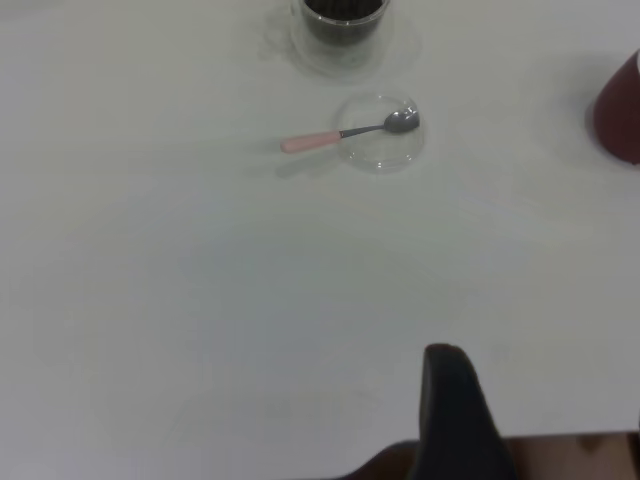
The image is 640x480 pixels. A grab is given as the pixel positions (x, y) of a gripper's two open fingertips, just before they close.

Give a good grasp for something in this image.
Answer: [[308, 132], [332, 165]]

